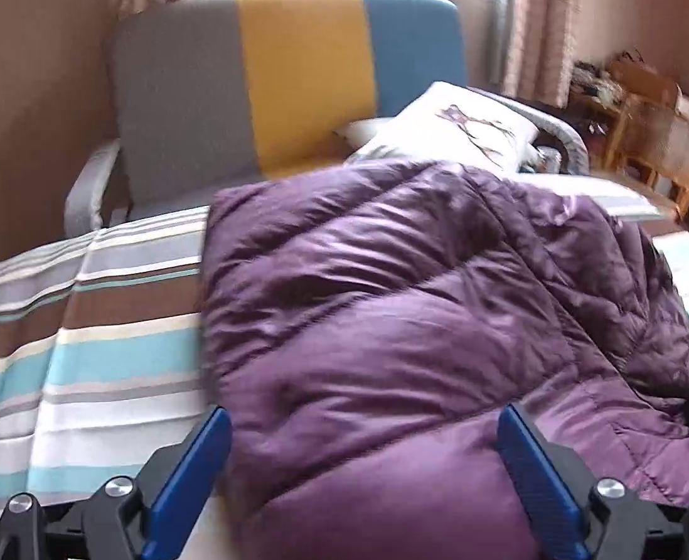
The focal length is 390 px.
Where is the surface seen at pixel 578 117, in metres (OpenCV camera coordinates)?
(1.065, -0.777, 1.434)

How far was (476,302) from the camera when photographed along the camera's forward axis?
0.172 meters

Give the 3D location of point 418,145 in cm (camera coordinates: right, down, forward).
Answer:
(14.8, -27.5, 74.1)

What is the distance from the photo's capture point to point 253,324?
0.176 meters

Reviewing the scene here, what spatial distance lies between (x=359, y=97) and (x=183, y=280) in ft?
3.111

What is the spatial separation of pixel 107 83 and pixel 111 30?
291 mm

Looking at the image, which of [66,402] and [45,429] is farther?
[66,402]

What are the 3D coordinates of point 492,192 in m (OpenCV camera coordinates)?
(0.086, -0.052, 0.210)

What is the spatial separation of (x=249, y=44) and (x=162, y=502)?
1094mm

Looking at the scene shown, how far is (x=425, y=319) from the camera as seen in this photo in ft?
0.514

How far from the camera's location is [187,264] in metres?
0.316

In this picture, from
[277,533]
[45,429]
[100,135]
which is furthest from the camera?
[100,135]

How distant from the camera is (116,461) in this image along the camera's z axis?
0.172 meters

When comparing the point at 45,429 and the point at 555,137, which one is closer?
the point at 45,429

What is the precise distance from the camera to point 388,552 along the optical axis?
0.090m

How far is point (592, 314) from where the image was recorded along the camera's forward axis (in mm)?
166

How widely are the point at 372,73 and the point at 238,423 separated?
1.134m

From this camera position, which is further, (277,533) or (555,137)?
(555,137)

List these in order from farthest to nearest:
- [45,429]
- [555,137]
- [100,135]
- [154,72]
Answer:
[100,135]
[555,137]
[154,72]
[45,429]

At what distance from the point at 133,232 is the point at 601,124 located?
187.7 cm

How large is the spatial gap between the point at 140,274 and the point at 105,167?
1.847 ft

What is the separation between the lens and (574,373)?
0.151 meters

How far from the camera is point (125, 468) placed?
169 mm
